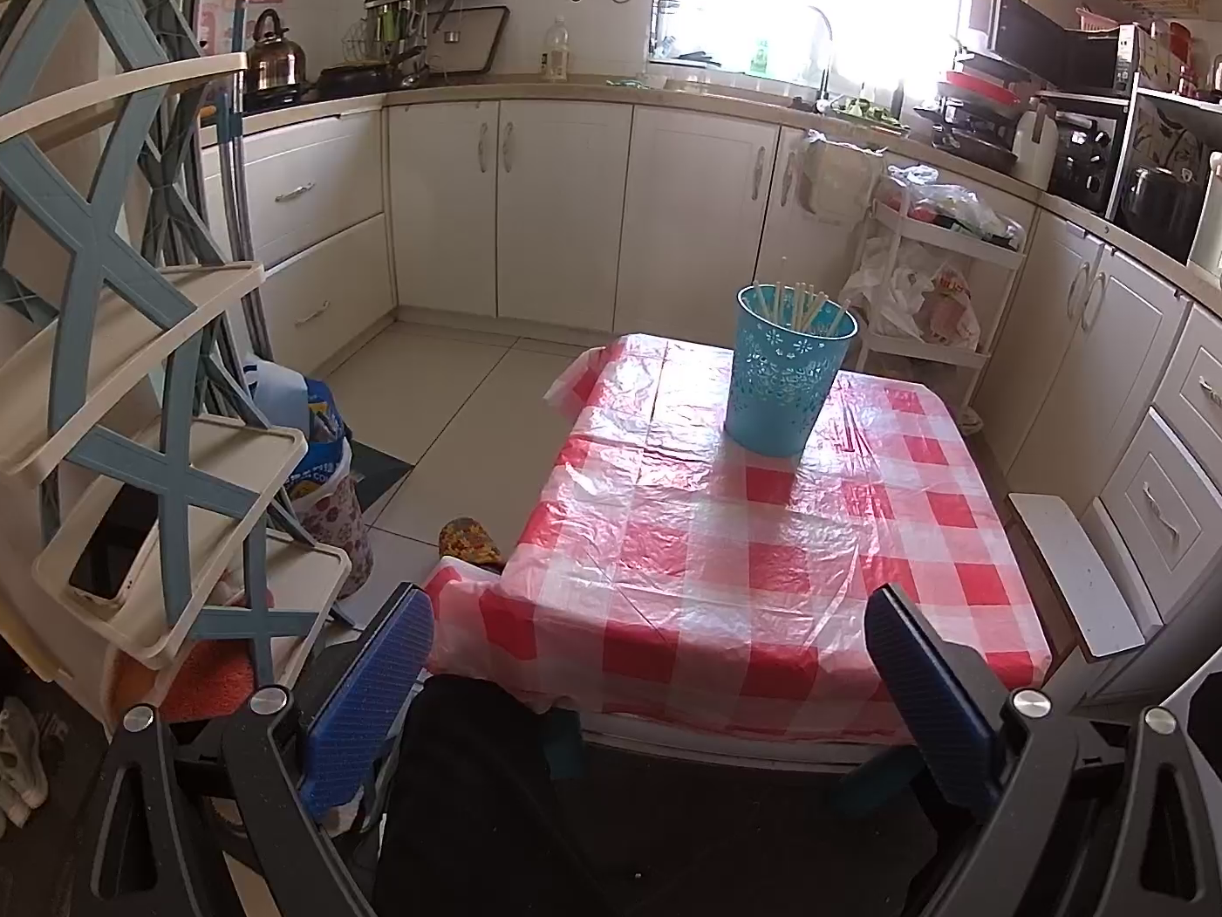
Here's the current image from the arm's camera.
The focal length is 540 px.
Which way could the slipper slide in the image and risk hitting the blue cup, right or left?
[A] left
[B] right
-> B
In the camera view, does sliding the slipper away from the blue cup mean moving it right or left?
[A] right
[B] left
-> B
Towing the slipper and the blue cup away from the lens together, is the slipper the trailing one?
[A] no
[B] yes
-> A
